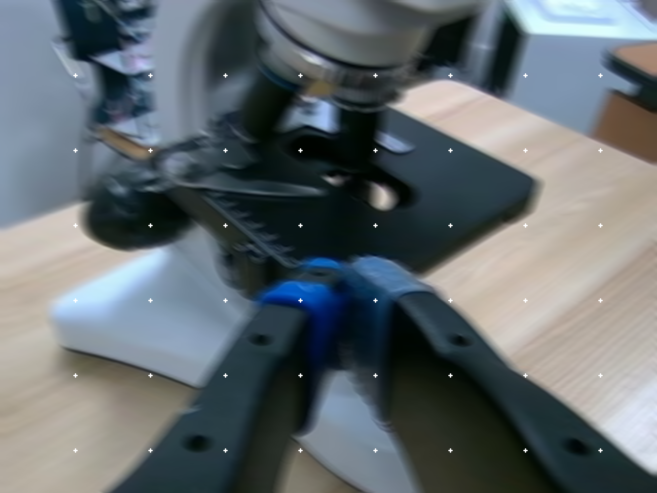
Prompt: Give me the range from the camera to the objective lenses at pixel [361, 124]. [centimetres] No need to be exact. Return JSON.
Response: {"result_cm": 24}

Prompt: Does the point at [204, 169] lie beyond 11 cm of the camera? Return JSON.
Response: {"result": true}

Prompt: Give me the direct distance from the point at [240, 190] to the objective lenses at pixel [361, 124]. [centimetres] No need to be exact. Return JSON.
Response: {"result_cm": 6}

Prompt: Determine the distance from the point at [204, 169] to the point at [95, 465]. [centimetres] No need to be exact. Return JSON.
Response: {"result_cm": 21}

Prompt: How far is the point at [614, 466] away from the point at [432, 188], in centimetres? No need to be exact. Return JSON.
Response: {"result_cm": 20}

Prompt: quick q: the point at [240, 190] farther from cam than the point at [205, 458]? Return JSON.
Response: {"result": true}

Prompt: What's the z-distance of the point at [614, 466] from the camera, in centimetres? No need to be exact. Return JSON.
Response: {"result_cm": 6}

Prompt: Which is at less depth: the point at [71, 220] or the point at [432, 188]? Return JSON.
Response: {"result": "point at [432, 188]"}

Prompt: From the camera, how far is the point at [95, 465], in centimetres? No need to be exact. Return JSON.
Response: {"result_cm": 32}

